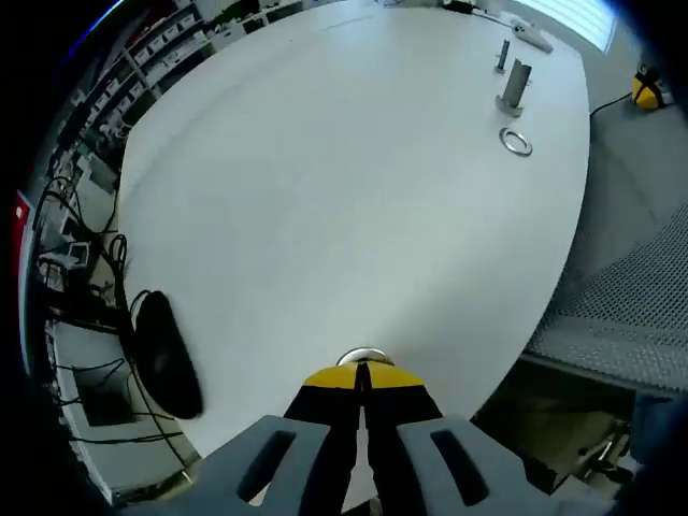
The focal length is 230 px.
[INFO] camera range to the table at <355, 205>: 16.3 centimeters
[INFO] camera range to the point at <341, 383>: 8.5 centimeters
[INFO] camera range to the point at <280, 339>: 14.3 centimeters
[INFO] camera range to the point at <476, 299>: 13.3 centimeters
[INFO] camera range to the point at <516, 221>: 14.3 centimeters
